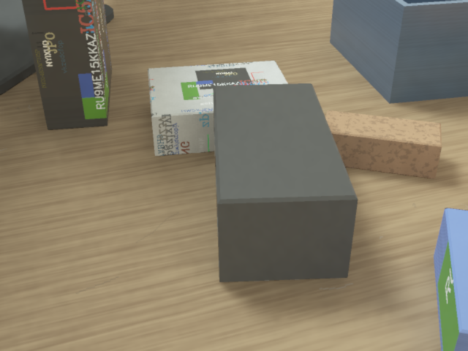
<question>Is pixel (x=420, y=118) nearer the camera than the block @ (x=279, y=186) is?</question>
<answer>No</answer>
<question>What is the depth value of the box @ (x=387, y=143)?</question>
<answer>31.3 cm</answer>
<question>which is deeper pixel (x=453, y=19) or pixel (x=397, y=285)</question>
<answer>Pixel (x=453, y=19)</answer>
<question>Between pixel (x=323, y=165) and pixel (x=404, y=145), how far is it?</question>
<answer>8.4 cm</answer>
<question>Where along the depth axis is pixel (x=323, y=165), counting from the camera?</question>
<answer>24.7 cm</answer>
